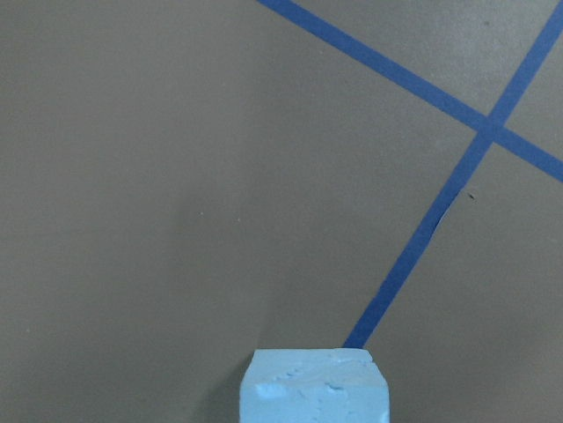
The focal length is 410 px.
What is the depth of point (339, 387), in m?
0.163
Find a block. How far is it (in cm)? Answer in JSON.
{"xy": [290, 385], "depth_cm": 16.4}
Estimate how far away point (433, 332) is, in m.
0.221
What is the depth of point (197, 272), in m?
0.226
